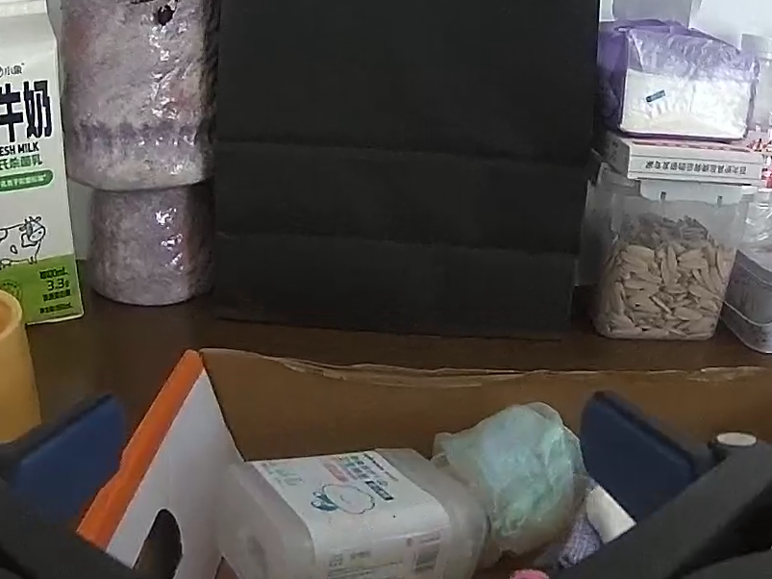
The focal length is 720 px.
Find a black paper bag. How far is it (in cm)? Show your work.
Position in the image: (407, 81)
Endpoints: (220, 26), (595, 45)
Size in pixels = √((595 - 220)² + (45 - 26)²) = 375 px
Actual size ≈ 24.7 cm
Distance from the camera = focal length · actual size / size in pixels = 720 · 24.7 / 375 = 47.4 cm
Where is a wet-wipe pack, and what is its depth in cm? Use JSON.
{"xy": [359, 518], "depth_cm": 22.5}
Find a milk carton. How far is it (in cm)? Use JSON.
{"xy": [17, 158], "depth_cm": 44.4}
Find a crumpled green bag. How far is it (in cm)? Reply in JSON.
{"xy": [512, 470], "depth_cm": 25.8}
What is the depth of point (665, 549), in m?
0.067
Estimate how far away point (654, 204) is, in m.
0.457
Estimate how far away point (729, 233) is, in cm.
46.5
